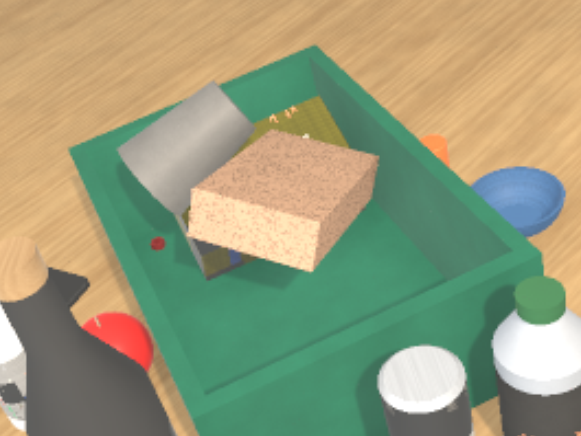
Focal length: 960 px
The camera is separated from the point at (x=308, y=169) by 0.773 meters.
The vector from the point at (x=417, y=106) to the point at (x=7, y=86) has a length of 0.581 meters.
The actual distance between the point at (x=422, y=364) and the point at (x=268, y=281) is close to 0.307 meters.
